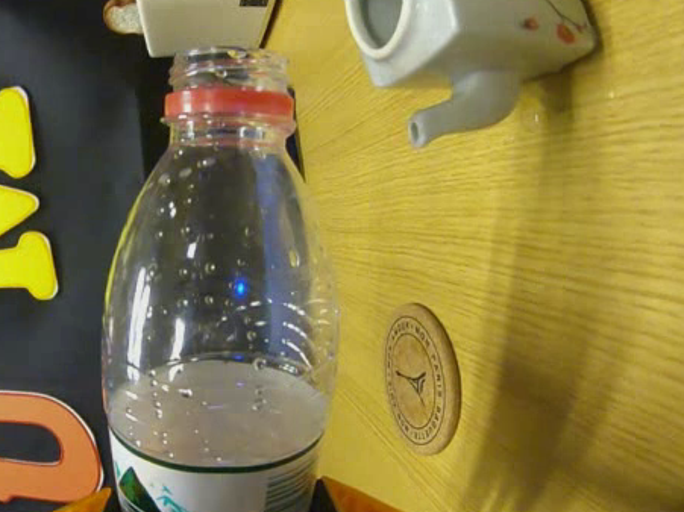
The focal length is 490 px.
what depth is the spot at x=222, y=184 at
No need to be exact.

about 10cm

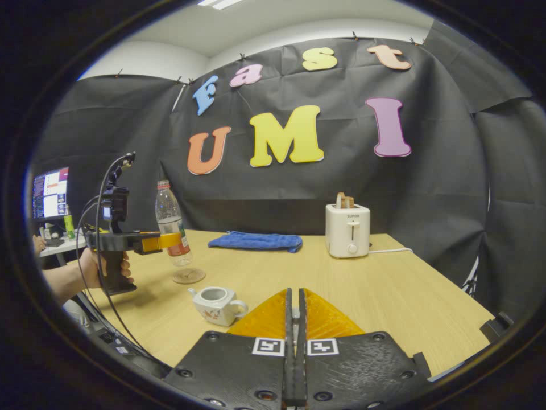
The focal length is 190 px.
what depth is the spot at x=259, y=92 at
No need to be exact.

about 83cm

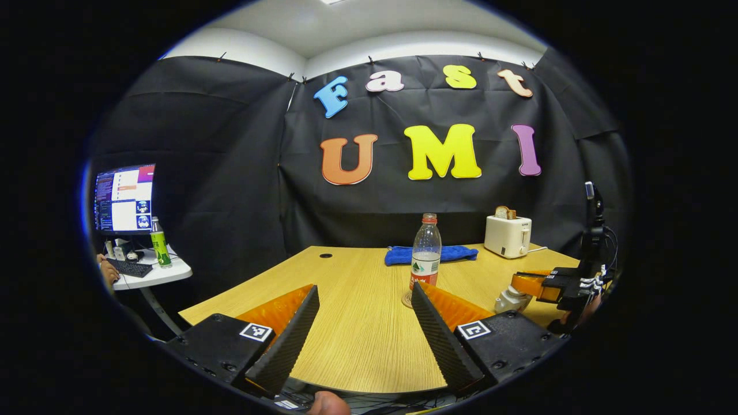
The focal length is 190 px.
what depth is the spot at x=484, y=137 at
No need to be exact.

about 65cm

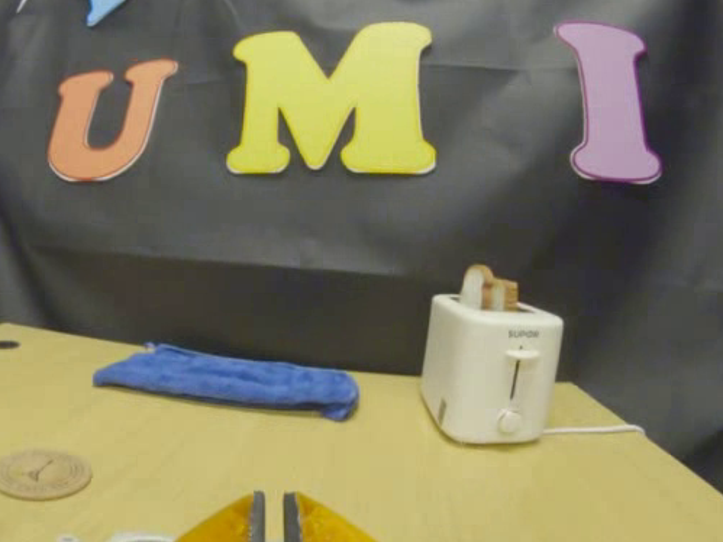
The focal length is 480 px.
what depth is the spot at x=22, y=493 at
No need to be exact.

about 25cm

